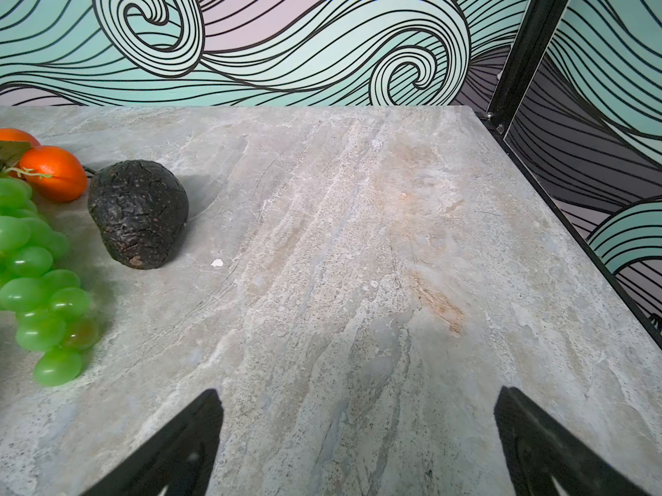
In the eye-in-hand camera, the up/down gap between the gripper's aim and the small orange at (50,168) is 4 cm up.
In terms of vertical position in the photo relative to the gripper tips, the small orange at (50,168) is further up.
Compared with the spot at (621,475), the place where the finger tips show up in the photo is higher.
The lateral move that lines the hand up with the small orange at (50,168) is 24 cm to the left.
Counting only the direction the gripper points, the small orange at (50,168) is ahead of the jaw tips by 16 cm.
